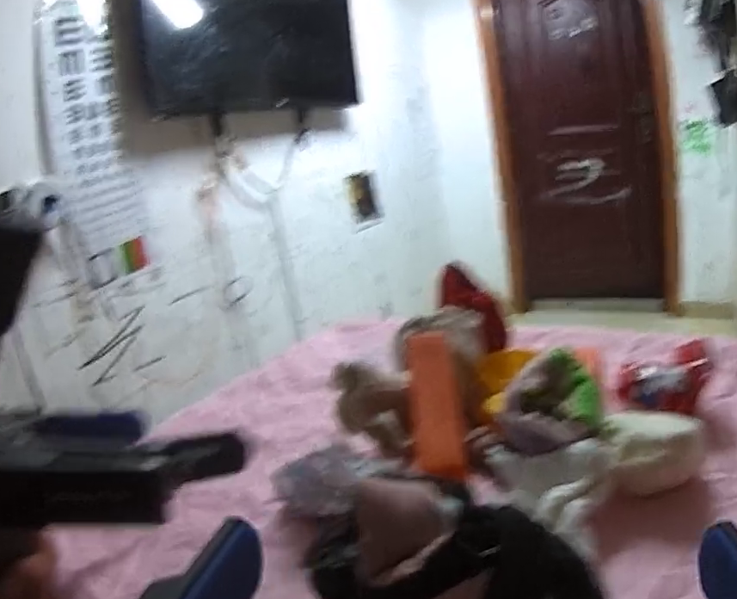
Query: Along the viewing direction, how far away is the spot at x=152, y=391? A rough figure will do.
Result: about 119 cm
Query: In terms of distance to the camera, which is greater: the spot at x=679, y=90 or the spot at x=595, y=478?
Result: the spot at x=679, y=90
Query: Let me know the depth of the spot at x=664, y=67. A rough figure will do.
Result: about 204 cm
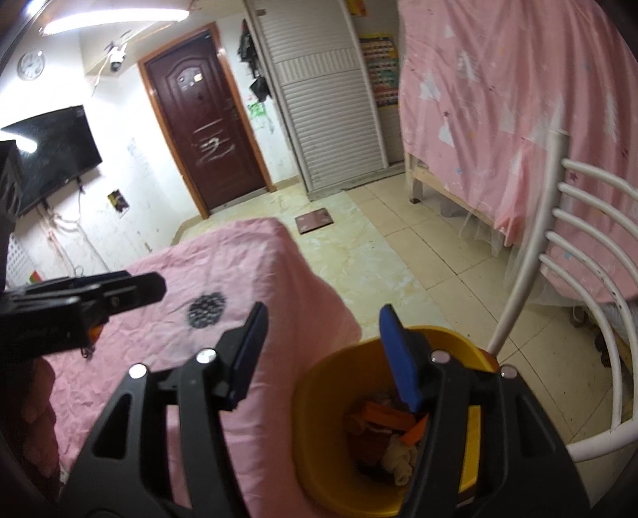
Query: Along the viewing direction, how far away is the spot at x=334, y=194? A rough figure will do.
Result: about 213 cm
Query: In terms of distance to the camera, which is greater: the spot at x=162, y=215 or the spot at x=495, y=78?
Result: the spot at x=162, y=215
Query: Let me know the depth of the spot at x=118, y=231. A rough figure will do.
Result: about 138 cm
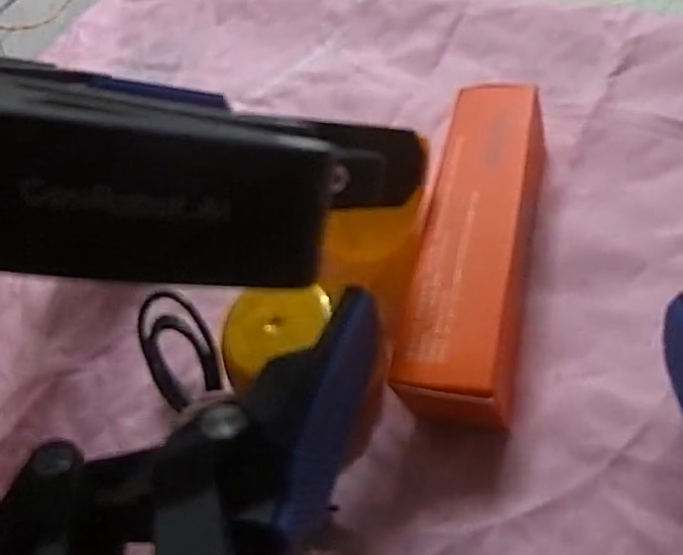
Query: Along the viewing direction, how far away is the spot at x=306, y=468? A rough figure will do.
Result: about 8 cm
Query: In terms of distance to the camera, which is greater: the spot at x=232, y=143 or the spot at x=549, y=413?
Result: the spot at x=549, y=413
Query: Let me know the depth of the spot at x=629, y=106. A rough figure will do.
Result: about 17 cm
